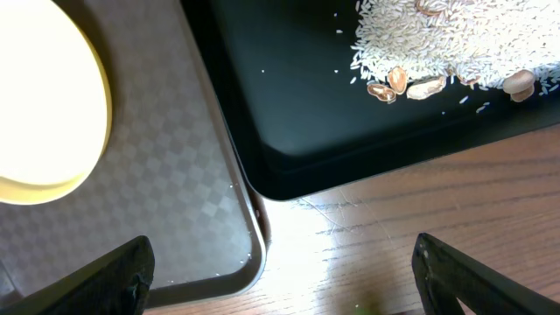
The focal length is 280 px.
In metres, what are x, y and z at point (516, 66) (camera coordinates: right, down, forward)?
(0.169, -0.063, 0.198)

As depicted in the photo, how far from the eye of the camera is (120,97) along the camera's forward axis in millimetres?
241

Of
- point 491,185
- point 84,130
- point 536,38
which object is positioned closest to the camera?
point 536,38

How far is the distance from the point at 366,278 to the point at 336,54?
19.6cm

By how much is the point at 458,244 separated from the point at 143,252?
25.1 cm

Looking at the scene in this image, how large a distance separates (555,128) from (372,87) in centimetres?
13.9

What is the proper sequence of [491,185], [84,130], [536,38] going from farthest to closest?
[84,130], [491,185], [536,38]

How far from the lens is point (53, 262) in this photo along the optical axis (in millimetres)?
292

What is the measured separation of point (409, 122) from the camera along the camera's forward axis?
21.8 centimetres

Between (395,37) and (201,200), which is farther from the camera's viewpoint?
(201,200)

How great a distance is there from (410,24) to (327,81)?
69 millimetres

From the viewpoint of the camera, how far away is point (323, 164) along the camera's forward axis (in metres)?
0.233

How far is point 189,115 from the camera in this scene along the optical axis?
0.238 meters

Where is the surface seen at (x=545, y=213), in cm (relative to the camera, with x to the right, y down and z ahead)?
(21.4, 4.6, 22.5)

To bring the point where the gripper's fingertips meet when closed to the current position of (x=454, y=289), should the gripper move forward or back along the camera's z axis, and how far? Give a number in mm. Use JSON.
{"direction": "back", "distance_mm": 29}

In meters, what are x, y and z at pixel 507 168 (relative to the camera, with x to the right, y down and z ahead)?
(0.181, 0.010, 0.220)

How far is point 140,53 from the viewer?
230 millimetres

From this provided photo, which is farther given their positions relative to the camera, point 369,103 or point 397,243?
point 397,243

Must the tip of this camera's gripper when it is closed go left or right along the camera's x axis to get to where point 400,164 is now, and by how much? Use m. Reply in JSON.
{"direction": "right", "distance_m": 0.084}

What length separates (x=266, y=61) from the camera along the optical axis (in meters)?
0.220

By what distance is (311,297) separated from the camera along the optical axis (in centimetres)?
26.8

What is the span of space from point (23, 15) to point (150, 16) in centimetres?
11.1

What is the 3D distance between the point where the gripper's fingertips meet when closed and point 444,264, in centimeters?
4.9

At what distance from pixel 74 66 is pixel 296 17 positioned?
189mm

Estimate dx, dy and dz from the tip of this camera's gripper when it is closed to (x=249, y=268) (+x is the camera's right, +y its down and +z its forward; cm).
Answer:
(-2.5, 6.8, 16.5)

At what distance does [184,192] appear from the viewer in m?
0.256

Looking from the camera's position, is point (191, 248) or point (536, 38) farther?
point (191, 248)
